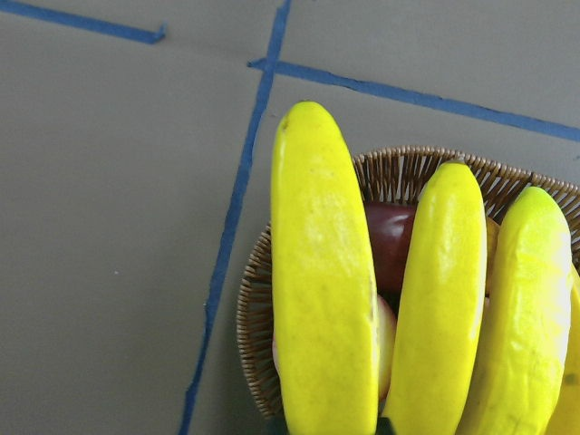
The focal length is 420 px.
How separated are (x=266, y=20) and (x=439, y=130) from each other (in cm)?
15.9

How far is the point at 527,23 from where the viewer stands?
1.058 ft

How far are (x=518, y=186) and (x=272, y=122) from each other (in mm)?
180

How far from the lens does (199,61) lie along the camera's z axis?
0.328 metres

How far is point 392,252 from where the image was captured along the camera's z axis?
0.823 ft

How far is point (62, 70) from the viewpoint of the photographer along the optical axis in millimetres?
331

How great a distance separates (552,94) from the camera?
1.051 feet

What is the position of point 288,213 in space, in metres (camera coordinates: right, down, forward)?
(-0.001, -0.001, 0.132)

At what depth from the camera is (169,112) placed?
328mm

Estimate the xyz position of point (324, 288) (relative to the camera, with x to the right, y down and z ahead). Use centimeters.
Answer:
(1.0, 2.1, 12.3)

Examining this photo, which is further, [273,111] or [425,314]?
[273,111]

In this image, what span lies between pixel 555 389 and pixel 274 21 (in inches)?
11.93

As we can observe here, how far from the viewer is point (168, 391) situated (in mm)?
321

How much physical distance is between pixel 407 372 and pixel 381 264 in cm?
6.6

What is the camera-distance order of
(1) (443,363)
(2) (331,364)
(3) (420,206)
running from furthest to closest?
(3) (420,206) > (1) (443,363) > (2) (331,364)

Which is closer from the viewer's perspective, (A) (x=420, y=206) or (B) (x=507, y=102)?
(A) (x=420, y=206)

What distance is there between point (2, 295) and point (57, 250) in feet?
0.186

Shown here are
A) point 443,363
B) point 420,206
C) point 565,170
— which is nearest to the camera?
point 443,363

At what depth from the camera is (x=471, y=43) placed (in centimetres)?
32.3

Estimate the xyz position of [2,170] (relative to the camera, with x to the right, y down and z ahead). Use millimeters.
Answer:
(-228, -36, 330)

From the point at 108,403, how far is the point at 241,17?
0.317m

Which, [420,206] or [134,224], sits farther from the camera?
[134,224]

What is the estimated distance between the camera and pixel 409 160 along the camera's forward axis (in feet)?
0.915
